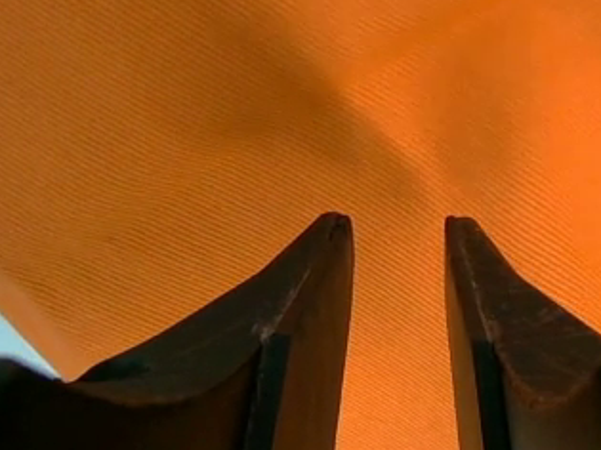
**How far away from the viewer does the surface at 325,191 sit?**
16.9 centimeters.

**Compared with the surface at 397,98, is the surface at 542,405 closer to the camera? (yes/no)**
Yes.

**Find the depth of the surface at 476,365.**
8.0 centimeters.

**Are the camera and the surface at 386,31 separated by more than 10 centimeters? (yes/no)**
Yes.

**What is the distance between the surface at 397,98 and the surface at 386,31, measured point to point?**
1.5 centimeters.

